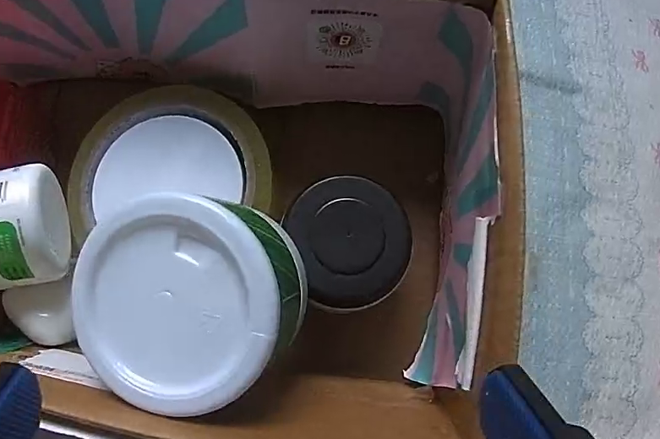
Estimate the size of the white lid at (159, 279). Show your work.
Physical size ≈ 6.6 cm
Opposite edges: (113, 213), (240, 396)
Size in pixels = √((240 − 113)² + (396 − 213)²) = 223 px
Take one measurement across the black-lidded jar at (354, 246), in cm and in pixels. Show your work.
Physical size ≈ 5.2 cm
Opposite edges: (328, 177), (376, 303)
Size in pixels = √((376 − 328)² + (303 − 177)²) = 135 px
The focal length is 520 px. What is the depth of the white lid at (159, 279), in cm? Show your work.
Distance from the camera = focal length × physical size ÷ size in pixels = 520 × 6.6 ÷ 223 = 15.4 cm
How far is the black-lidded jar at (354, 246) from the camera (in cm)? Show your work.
Distance from the camera = focal length × physical size ÷ size in pixels = 520 × 5.2 ÷ 135 = 20.0 cm
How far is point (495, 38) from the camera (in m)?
0.160
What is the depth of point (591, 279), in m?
0.224
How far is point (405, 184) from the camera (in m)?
0.241
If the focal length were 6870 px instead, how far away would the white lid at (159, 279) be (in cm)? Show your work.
Distance from the camera = focal length × physical size ÷ size in pixels = 6870 × 6.6 ÷ 223 = 203.3 cm
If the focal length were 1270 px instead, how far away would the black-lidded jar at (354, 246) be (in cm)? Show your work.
Distance from the camera = focal length × physical size ÷ size in pixels = 1270 × 5.2 ÷ 135 = 48.9 cm
